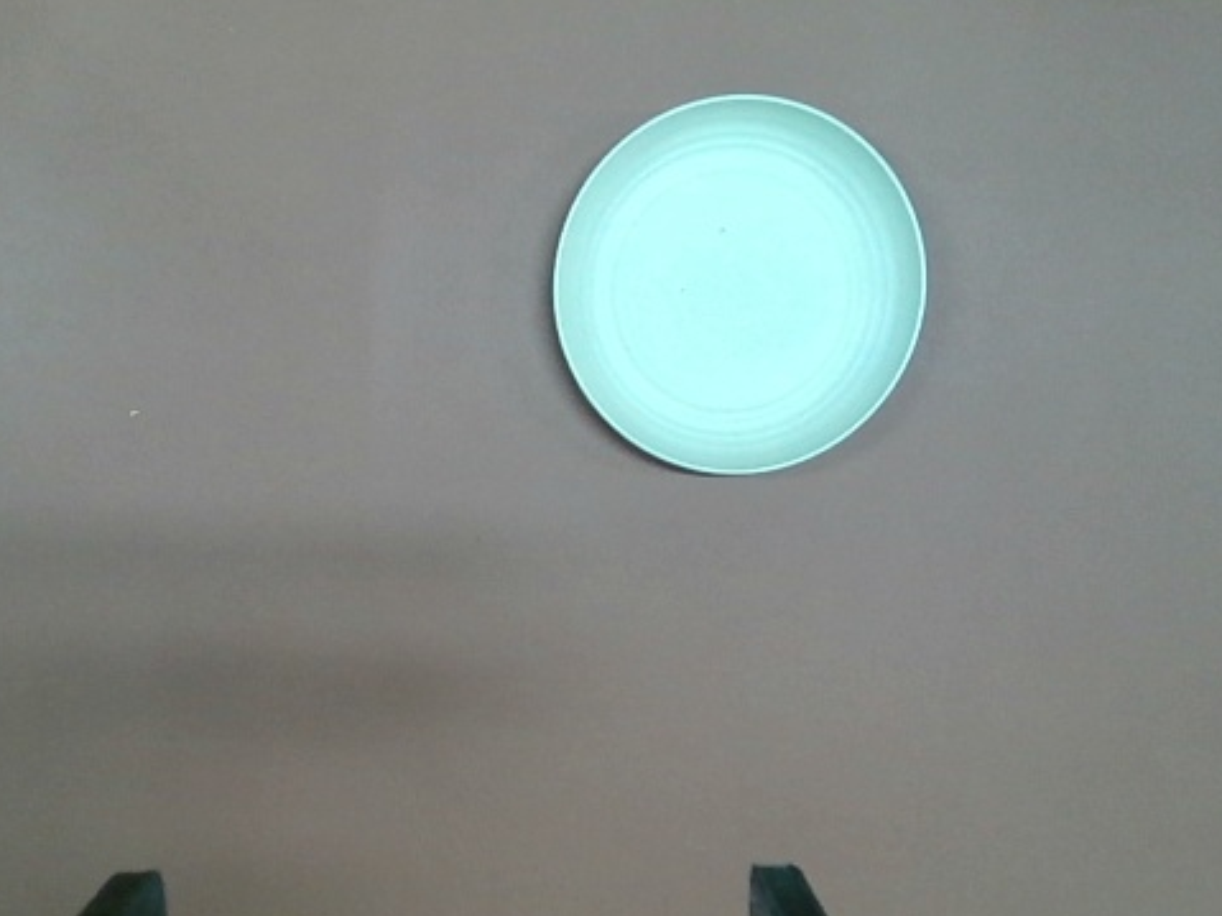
Measured side to side, is the round matte pale green plate located at (741,253) larger than 45 centimeters?
Answer:
No.
